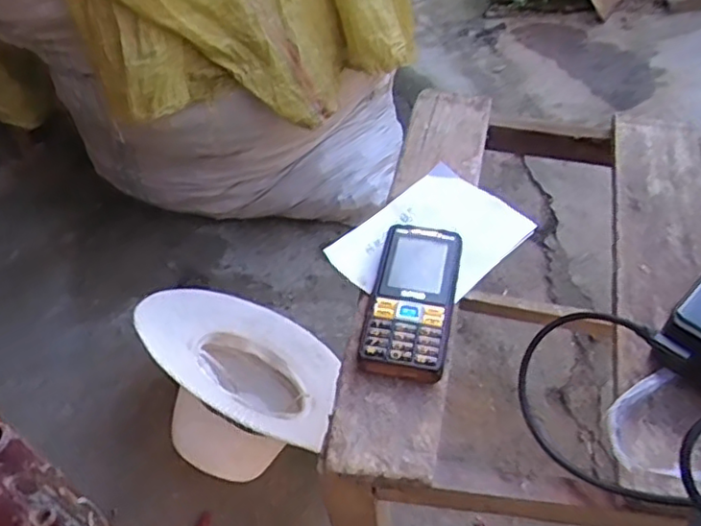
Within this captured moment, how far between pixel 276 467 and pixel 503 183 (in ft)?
2.015

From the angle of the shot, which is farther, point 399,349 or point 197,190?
point 197,190

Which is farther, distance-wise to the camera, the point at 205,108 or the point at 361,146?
the point at 361,146

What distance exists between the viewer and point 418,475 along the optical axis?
1.294ft

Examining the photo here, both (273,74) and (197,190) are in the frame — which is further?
(197,190)

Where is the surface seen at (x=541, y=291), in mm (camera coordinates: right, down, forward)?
(290, 43, 991)

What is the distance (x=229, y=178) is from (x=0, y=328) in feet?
1.405

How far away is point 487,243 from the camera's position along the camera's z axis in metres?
0.501

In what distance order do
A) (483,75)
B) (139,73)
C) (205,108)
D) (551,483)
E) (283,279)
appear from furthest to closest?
1. (483,75)
2. (283,279)
3. (205,108)
4. (139,73)
5. (551,483)

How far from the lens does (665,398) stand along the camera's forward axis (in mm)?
407

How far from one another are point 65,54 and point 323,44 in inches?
13.37

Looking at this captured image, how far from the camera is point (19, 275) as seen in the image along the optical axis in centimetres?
110.8

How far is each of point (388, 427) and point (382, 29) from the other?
60.8cm

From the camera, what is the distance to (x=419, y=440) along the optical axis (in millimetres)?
408

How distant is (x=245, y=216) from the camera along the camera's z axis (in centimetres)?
114.0

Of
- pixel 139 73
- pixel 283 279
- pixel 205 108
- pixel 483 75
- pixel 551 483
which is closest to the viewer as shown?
pixel 551 483

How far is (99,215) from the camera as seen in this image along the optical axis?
1207mm

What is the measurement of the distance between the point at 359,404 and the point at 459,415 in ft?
1.561

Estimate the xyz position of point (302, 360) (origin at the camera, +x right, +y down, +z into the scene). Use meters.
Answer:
(-0.067, 0.137, 0.913)

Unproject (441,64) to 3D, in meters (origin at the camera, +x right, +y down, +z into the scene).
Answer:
(0.182, -0.397, 1.302)

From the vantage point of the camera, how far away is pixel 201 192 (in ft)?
3.516

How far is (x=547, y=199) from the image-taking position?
107.3 centimetres

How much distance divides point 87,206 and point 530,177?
80.9cm
